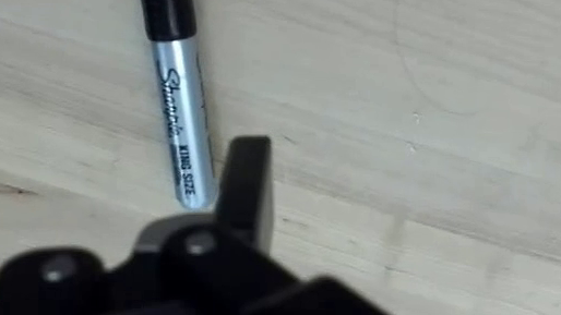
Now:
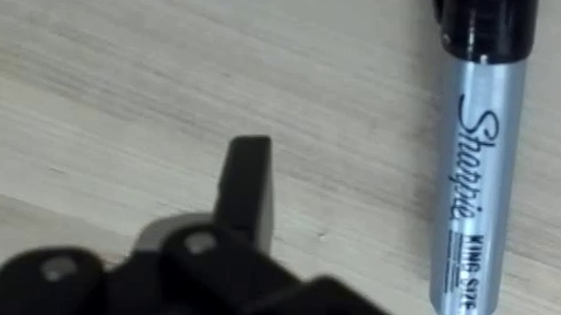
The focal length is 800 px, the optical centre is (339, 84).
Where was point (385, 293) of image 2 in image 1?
[160, 199]
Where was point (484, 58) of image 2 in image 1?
[165, 40]
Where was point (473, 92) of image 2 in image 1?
[163, 59]
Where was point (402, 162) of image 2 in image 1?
[153, 112]
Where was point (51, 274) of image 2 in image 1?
on the gripper
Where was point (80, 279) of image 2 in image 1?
on the gripper
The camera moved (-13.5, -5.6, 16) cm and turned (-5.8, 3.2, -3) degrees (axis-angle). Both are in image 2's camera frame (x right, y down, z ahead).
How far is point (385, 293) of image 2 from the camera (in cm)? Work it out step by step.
In image 1: (160, 199)
Lens distortion: small
Corrected for the turn = (160, 199) rotated by (5.8, -3.2, 3) degrees = (111, 108)
Disparity in x = 111 - 385 = -274 px
Pixels from centre = 111 - 339 = -228 px
Depth = (focal length * move right - pixels from centre * move ahead) / disparity = (800 * (-13.5) - (-228) * 16) / (-274) = (-10800 - (-3648)) / (-274) = -7152 / (-274) = 26.1 cm
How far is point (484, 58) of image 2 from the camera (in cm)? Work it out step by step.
In image 1: (165, 40)
Lens distortion: small
Corrected for the turn = (165, 40) rotated by (5.8, -3.2, 3) degrees = (120, -54)
Disparity in x = 120 - 484 = -364 px
Pixels from centre = 120 - 339 = -219 px
Depth = (focal length * move right - pixels from centre * move ahead) / disparity = (800 * (-13.5) - (-219) * 16) / (-364) = (-10800 - (-3504)) / (-364) = -7296 / (-364) = 20.0 cm
